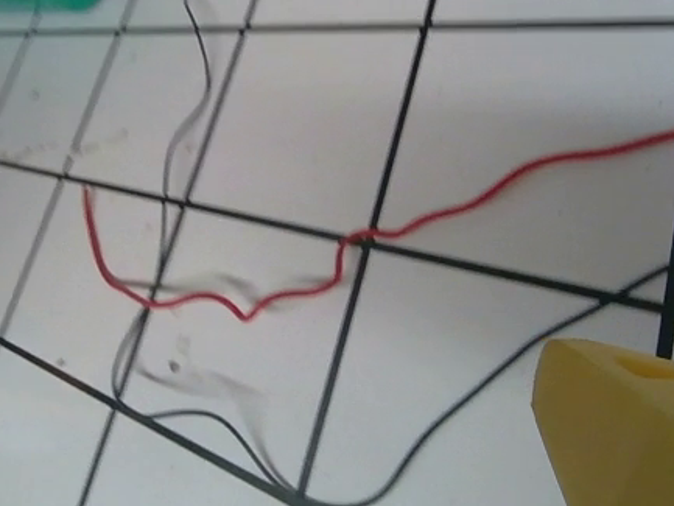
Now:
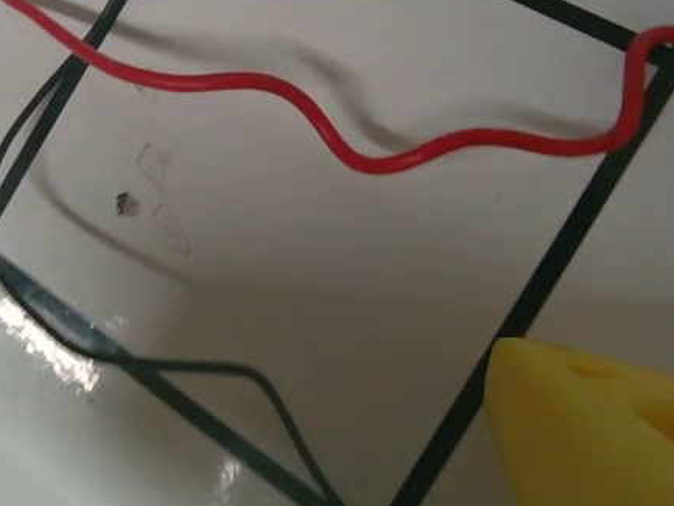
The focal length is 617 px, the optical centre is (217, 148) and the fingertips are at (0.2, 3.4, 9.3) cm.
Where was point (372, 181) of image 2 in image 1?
[254, 325]
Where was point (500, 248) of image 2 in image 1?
[312, 343]
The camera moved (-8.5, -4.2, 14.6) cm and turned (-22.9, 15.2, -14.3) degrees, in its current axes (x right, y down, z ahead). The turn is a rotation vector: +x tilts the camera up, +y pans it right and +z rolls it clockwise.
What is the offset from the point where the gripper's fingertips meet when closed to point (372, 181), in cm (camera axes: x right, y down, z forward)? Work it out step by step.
Match in image 1: (254, 325)
Lens distortion: small
Corrected for the turn = (254, 325) rotated by (22.9, -15.2, 14.3) degrees = (75, 59)
Disparity in x = 75 - 372 = -297 px
Pixels from centre = 75 - 217 = -142 px
Depth = (focal length * move right - pixels from centre * move ahead) / disparity = (617 * (-8.5) - (-142) * 14.6) / (-297) = (-5244.5 - (-2073.2)) / (-297) = -3171.3 / (-297) = 10.7 cm
Right of the camera = (x - centre x) * depth / focal length = (372 - 217) * 10.7 / 617 = 2.7 cm
Down from the camera = (y - centre y) * depth / focal length = (181 - 148) * 10.7 / 617 = 0.6 cm
Offset = (right, down, depth) - fingertips = (2.7, 0.6, 10.7) - (0.2, 3.4, 9.3) = (2.5, -2.8, 1.4) cm
Between the fingers? no
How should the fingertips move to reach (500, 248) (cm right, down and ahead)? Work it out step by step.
Match in image 1: (312, 343)
Lens distortion: small
Corrected for the turn = (312, 343) rotated by (22.9, -15.2, 14.3) degrees = (128, 88)
Disparity in x = 128 - 500 = -372 px
Pixels from centre = 128 - 217 = -89 px
Depth = (focal length * move right - pixels from centre * move ahead) / disparity = (617 * (-8.5) - (-89) * 14.6) / (-372) = (-5244.5 - (-1299.4)) / (-372) = -3945.1 / (-372) = 10.6 cm
Right of the camera = (x - centre x) * depth / focal length = (500 - 217) * 10.6 / 617 = 4.9 cm
Down from the camera = (y - centre y) * depth / focal length = (248 - 148) * 10.6 / 617 = 1.7 cm
Offset = (right, down, depth) - fingertips = (4.9, 1.7, 10.6) - (0.2, 3.4, 9.3) = (4.7, -1.7, 1.3) cm
Between the fingers? no
